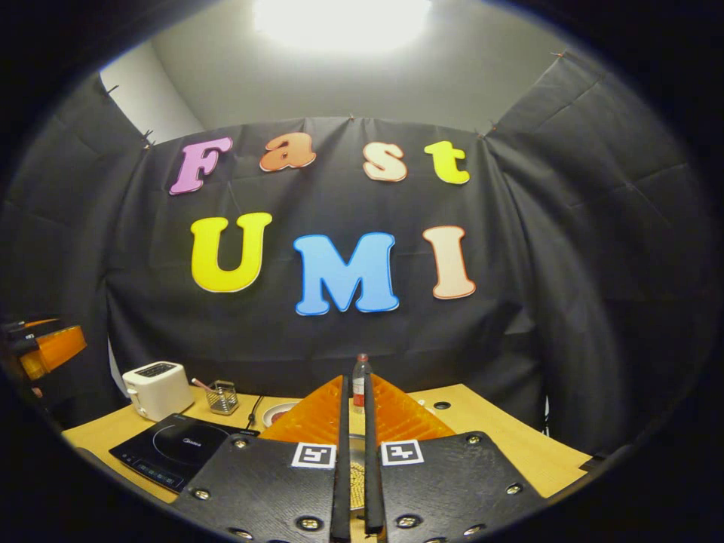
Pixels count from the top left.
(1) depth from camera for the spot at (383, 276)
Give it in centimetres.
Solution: The distance from the camera to the spot at (383, 276) is 83.4 centimetres.
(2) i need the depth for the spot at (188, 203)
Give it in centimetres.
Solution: The spot at (188, 203) appears at a camera distance of 77.0 centimetres.
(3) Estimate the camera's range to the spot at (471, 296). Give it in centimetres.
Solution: The spot at (471, 296) sits 83.7 centimetres from the camera.
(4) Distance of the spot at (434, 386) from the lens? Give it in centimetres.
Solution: In camera coordinates, the spot at (434, 386) has a depth of 76.1 centimetres.
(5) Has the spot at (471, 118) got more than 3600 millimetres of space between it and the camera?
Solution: no
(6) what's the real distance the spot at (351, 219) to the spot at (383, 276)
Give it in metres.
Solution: The Euclidean distance from the spot at (351, 219) to the spot at (383, 276) measures 0.263 metres.
